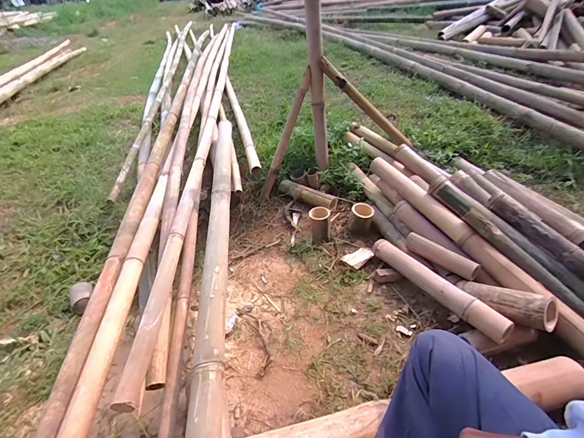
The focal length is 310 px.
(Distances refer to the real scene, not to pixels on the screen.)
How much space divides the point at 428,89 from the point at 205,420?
6.228 ft

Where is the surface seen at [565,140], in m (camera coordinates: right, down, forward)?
(1.127, -0.325, 1.261)

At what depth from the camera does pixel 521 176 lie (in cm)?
123.5

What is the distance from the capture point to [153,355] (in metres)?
0.70

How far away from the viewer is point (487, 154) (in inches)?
51.60

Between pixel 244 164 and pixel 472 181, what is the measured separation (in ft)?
3.28

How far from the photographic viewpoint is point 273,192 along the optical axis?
54.34 inches

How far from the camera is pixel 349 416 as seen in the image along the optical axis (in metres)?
0.58

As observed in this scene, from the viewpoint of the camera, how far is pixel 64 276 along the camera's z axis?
113.4cm

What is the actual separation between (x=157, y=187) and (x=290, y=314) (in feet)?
2.34

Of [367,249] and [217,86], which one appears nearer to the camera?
[367,249]

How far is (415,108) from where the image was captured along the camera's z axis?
166.3 centimetres

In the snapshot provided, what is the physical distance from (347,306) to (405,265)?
21.9 centimetres

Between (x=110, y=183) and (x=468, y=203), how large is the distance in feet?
5.14

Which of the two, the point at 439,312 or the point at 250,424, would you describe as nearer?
the point at 250,424

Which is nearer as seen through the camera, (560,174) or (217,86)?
(560,174)

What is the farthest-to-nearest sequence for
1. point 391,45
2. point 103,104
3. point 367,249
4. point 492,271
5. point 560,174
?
point 391,45, point 103,104, point 560,174, point 367,249, point 492,271

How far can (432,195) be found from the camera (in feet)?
3.28

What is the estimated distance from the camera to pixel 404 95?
5.987 feet

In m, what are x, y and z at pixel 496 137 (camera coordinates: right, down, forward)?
(0.897, -0.356, 1.342)

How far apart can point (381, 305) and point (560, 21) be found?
6.050ft

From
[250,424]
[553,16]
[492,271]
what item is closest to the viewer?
[250,424]

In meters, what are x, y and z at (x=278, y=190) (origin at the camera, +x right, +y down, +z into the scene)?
(-0.062, -0.132, 1.391)
